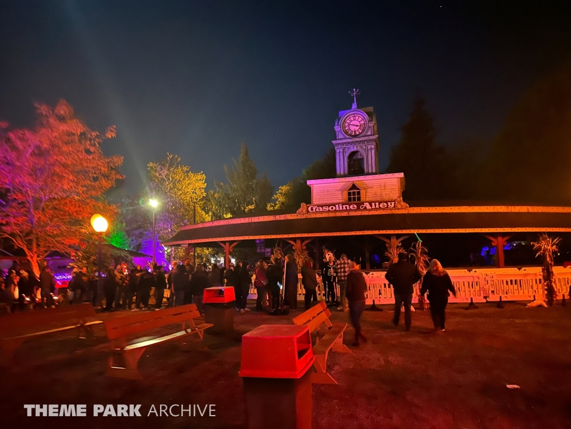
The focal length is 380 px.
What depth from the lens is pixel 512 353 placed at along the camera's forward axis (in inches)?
254

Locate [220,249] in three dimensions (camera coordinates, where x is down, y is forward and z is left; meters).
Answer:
(3.75, 40.81, 7.00)

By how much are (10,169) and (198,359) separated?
15542 mm

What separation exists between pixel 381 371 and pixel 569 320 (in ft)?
21.3

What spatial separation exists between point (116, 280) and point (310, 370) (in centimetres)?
1101

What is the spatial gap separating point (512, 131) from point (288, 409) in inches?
1987

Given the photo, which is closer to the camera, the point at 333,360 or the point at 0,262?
the point at 333,360

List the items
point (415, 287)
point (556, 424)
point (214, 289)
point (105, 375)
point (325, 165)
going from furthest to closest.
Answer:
point (325, 165), point (415, 287), point (214, 289), point (105, 375), point (556, 424)

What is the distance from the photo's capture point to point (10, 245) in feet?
81.8

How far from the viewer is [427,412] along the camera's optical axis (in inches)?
165

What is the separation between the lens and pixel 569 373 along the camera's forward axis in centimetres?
538

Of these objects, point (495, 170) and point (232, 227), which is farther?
point (495, 170)

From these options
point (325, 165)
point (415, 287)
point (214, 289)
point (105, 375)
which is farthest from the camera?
point (325, 165)

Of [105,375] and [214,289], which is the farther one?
[214,289]

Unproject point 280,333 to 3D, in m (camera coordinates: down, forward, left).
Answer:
(1.05, 3.33, 0.04)

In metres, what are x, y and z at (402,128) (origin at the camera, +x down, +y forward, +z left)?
(-11.94, 52.53, -16.27)

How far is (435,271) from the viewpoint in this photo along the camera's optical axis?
8211 mm

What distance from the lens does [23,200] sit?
1722 centimetres

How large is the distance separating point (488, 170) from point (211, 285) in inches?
1754

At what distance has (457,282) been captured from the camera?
507 inches

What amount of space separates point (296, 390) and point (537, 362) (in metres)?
4.83

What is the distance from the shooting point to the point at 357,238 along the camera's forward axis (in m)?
27.3

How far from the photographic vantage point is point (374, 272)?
533 inches
